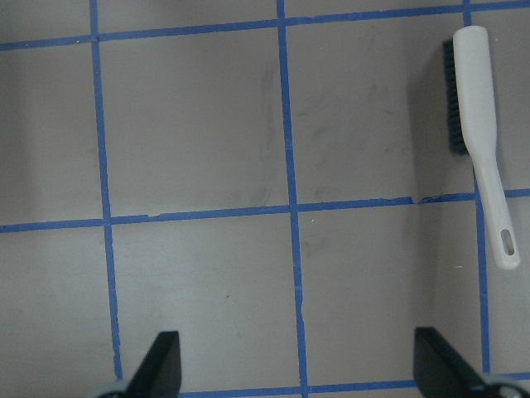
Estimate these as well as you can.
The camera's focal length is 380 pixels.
### From where the fingers are now, what move reaches the white brush handle at (469,41)? Give all three directions. [centimetres] Round it. Leave out the unit. Count right and up and forward as positive.
22, 22, 30

